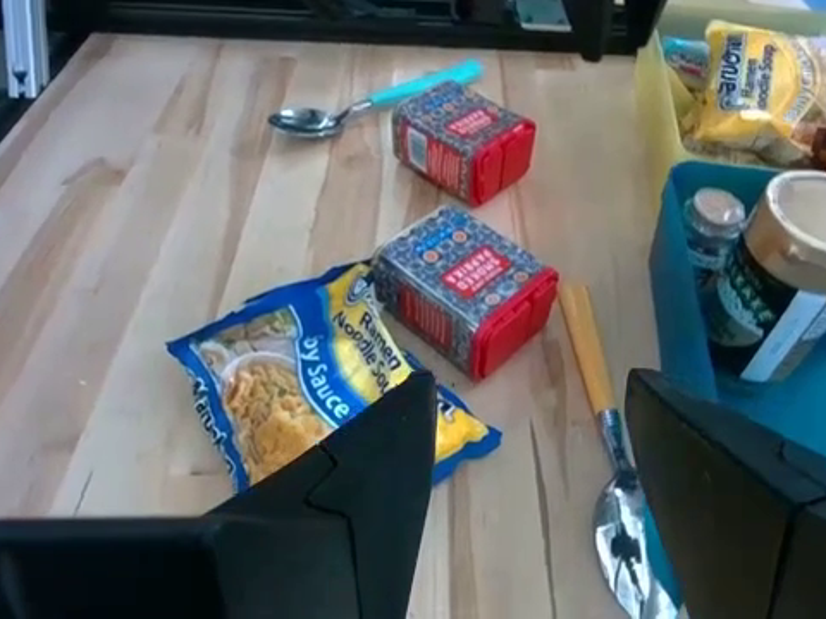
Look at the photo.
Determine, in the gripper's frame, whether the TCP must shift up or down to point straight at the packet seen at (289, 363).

down

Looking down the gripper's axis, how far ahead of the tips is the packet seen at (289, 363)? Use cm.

14.8 centimetres

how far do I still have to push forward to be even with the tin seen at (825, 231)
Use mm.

139 millimetres

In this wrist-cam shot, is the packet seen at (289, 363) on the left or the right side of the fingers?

left

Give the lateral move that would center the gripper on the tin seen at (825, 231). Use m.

right by 0.133 metres

